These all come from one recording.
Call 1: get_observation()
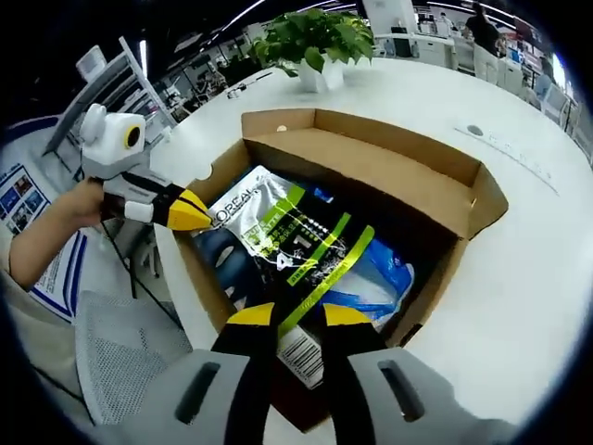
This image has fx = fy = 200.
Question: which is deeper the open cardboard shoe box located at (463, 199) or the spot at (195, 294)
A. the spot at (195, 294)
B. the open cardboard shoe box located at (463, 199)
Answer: A.

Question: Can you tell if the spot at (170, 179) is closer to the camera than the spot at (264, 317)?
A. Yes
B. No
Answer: B.

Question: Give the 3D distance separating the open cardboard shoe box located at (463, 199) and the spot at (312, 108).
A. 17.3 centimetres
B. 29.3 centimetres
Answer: B.

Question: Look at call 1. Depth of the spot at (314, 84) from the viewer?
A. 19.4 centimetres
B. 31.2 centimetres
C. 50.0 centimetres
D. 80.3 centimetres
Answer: C.

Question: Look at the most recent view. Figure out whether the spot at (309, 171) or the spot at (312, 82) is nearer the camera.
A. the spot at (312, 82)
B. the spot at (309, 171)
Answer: B.

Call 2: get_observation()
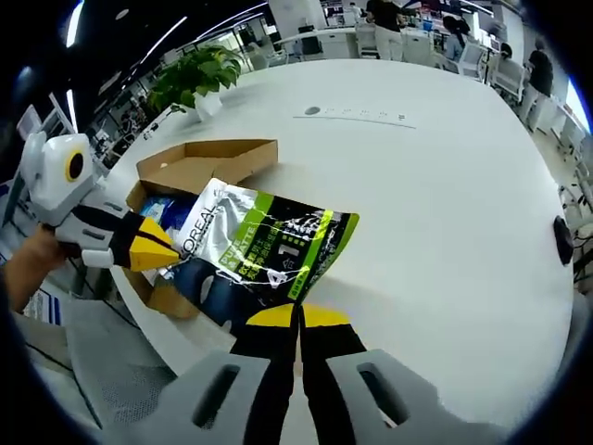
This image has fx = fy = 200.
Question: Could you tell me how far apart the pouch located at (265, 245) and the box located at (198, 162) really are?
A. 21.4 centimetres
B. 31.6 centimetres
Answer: B.

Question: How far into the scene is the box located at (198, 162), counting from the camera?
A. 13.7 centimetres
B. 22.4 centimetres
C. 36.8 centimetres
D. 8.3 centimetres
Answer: C.

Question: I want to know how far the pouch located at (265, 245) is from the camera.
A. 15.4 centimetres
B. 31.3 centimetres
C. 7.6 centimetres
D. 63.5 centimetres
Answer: A.

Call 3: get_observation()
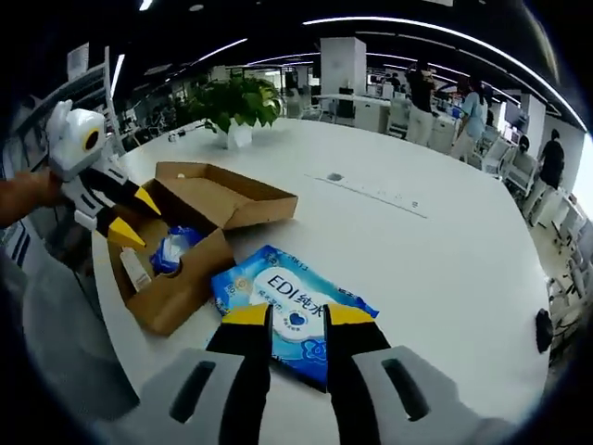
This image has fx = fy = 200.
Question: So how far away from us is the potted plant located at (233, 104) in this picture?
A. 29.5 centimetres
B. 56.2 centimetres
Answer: B.

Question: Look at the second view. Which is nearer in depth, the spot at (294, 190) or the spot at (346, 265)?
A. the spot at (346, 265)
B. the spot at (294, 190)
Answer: A.

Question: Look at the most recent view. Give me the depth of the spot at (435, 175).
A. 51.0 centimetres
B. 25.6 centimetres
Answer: A.

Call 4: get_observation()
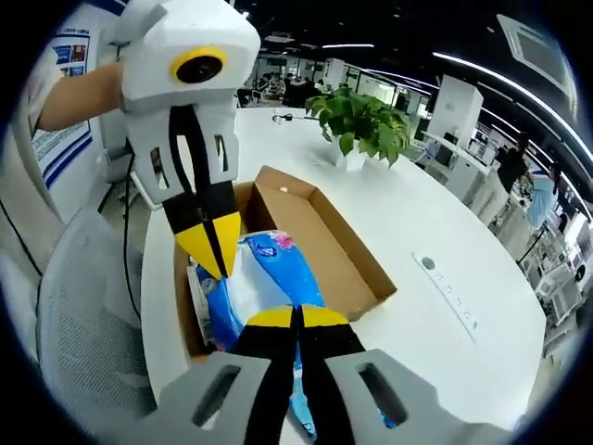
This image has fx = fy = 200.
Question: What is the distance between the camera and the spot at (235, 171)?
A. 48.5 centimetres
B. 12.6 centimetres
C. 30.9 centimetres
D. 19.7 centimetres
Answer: B.

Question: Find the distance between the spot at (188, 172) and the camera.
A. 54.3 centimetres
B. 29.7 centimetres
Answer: A.

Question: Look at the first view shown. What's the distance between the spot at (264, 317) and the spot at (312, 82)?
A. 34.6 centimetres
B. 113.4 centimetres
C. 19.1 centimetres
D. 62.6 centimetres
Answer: D.

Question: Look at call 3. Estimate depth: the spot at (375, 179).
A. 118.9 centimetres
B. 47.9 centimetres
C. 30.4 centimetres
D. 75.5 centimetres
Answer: B.

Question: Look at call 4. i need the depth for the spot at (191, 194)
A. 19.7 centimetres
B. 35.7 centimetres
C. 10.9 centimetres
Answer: C.

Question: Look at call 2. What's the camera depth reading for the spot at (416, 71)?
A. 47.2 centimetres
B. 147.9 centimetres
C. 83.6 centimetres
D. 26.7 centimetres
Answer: A.

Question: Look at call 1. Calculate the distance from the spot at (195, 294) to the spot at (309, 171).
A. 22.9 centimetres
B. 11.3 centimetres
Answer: A.

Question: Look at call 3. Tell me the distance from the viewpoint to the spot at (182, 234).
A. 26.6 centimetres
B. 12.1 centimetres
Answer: A.

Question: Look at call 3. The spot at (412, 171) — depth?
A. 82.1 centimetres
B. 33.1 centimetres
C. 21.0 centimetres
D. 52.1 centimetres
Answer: D.

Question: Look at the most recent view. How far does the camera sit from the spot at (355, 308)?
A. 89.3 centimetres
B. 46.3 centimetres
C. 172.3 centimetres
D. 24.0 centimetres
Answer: D.

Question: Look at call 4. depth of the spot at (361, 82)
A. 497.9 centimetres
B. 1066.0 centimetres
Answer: A.

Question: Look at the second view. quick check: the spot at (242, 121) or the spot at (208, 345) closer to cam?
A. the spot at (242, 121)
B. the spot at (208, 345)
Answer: B.

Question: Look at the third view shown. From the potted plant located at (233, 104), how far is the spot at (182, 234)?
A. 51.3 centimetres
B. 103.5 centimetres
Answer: A.

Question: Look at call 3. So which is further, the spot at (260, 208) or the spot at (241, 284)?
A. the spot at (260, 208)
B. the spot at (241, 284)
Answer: A.

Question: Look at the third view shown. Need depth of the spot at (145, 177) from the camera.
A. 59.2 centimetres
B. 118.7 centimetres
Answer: A.

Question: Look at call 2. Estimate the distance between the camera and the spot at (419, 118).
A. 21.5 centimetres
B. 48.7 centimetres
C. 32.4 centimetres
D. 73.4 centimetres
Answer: C.

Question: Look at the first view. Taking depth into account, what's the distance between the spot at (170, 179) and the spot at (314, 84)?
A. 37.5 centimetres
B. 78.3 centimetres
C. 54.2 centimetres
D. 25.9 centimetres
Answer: C.

